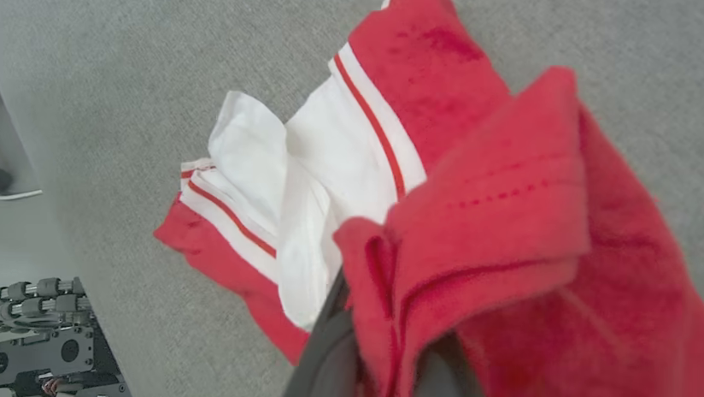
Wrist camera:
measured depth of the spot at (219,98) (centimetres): 25.3
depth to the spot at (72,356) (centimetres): 46.8
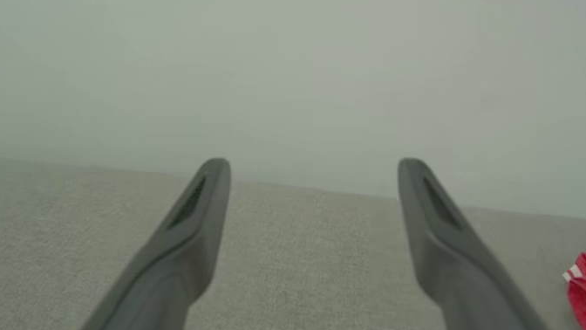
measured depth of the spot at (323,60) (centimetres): 60.7
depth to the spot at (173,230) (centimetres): 8.5
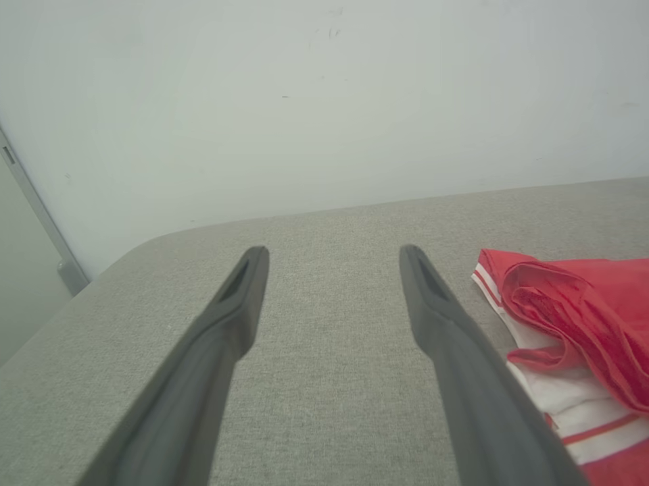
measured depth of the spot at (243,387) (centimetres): 25.3
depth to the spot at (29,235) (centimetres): 76.5
